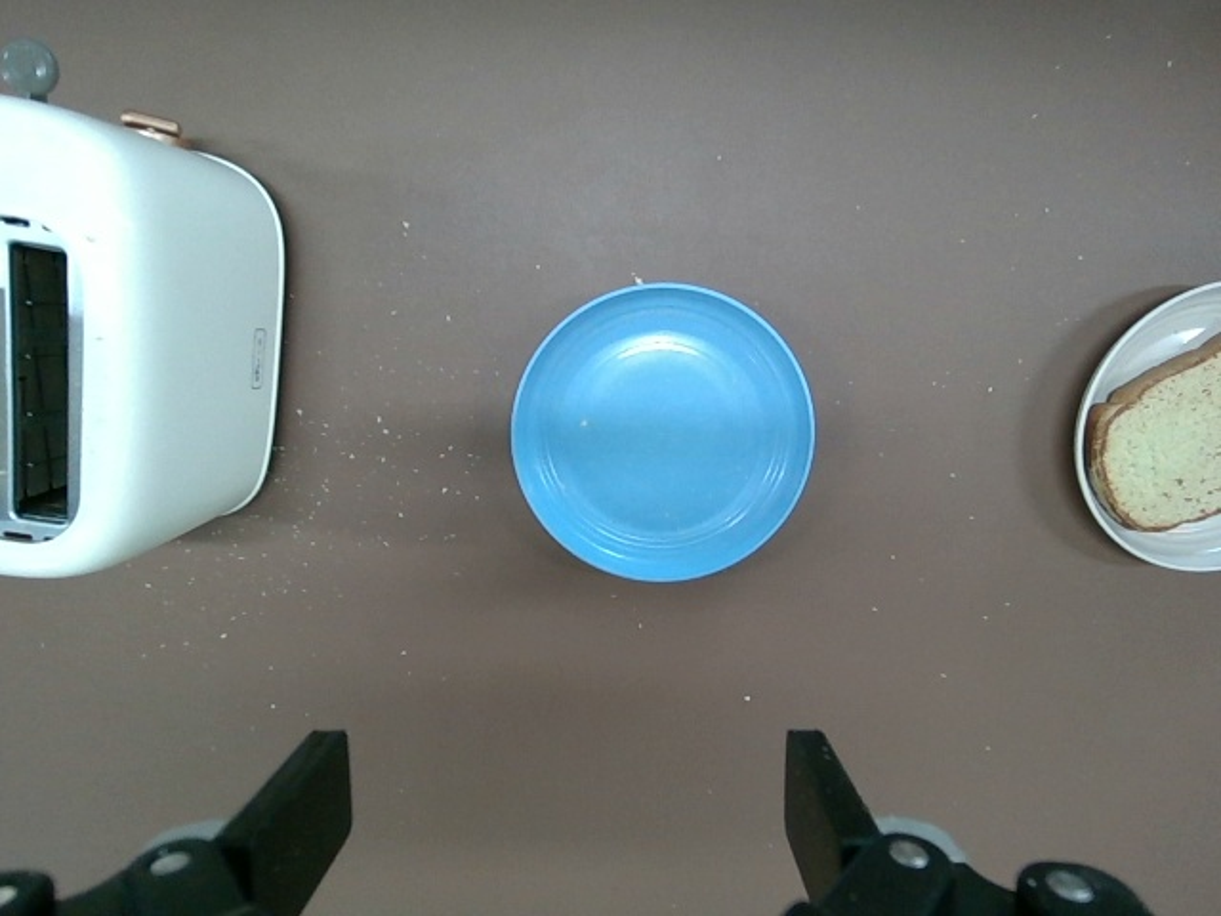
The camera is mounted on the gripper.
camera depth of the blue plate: 20 in
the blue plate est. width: 8 in
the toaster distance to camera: 13 in
